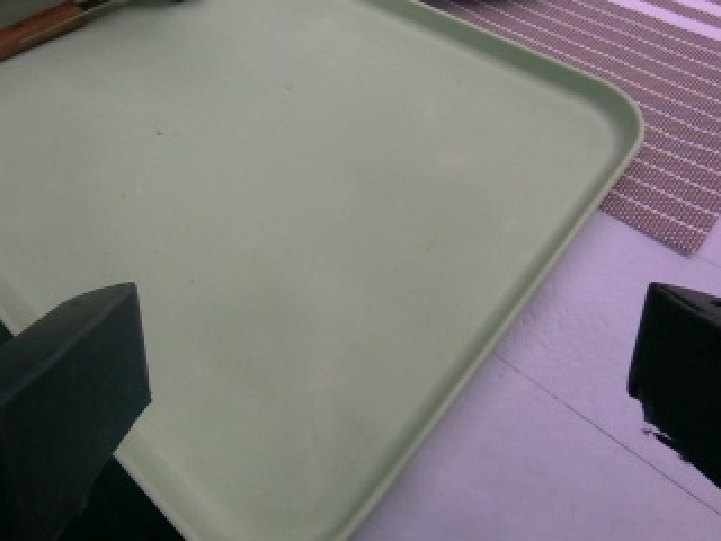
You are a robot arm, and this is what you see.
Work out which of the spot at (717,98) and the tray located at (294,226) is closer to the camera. the tray located at (294,226)
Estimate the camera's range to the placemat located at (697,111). 10.0 in
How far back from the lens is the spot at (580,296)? 7.9 in
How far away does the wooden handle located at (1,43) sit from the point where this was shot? 11.1 in
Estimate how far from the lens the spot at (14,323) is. 7.4 in
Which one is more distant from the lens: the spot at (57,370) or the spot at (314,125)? the spot at (314,125)
